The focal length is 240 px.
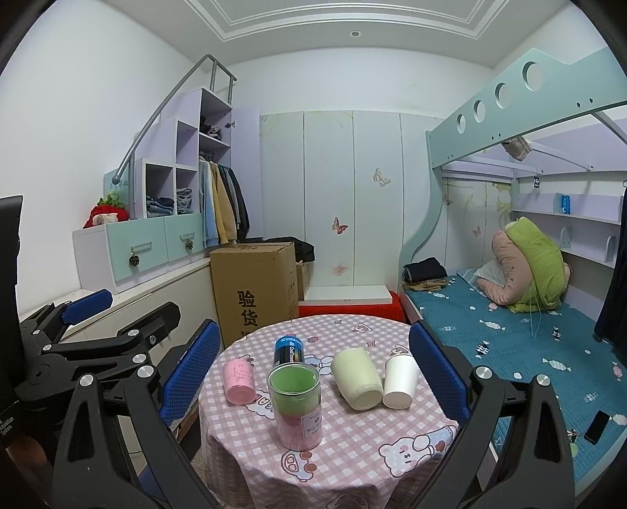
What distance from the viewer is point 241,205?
1.770m

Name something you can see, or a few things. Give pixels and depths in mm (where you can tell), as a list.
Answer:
- round table (352, 462)
- clear cup (296, 403)
- pale green cup (357, 378): 358 mm
- white paper cup (399, 382): 345 mm
- pink cup (239, 376): 377 mm
- blue can (289, 351): 453 mm

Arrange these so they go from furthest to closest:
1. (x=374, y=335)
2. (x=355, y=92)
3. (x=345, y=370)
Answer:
1. (x=355, y=92)
2. (x=374, y=335)
3. (x=345, y=370)

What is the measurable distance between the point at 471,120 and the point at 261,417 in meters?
1.490

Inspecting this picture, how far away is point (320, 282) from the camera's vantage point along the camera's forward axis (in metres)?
1.989

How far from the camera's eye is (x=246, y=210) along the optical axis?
1.862 m

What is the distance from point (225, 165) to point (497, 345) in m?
2.183

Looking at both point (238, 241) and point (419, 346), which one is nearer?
point (419, 346)

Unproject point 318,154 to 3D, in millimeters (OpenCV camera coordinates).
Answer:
(47, -792, 1806)

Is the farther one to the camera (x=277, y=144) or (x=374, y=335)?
(x=277, y=144)

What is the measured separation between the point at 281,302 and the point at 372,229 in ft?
3.191

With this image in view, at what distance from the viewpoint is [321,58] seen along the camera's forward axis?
165.5 centimetres

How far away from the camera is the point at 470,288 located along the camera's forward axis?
1532mm

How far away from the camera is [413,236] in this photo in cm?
181.6

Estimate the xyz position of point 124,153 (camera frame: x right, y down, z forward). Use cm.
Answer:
(-117.7, -63.3, 107.1)

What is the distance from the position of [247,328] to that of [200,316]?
29.1 cm

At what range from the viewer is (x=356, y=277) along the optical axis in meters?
1.953

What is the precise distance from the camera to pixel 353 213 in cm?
186.3
